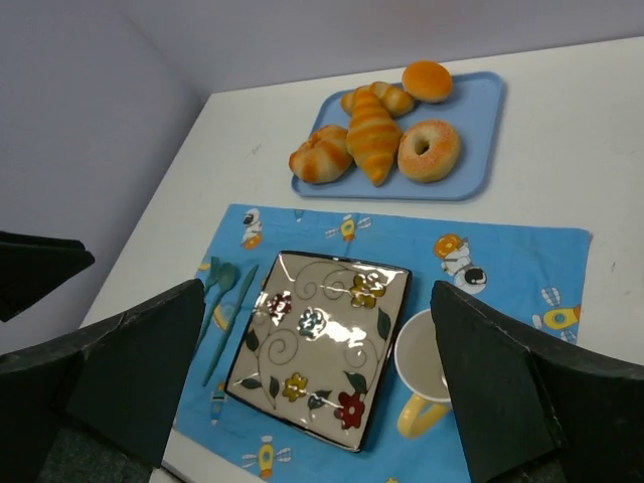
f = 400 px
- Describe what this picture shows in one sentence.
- A robot gripper's dark fingers reach over a white table with a blue patterned placemat holding a square floral plate, green utensils and a white mug with a yellow handle, while a blue tray of breads and pastries sits behind it.
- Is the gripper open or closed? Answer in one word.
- Open
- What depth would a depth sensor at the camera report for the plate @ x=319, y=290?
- 52.8 cm
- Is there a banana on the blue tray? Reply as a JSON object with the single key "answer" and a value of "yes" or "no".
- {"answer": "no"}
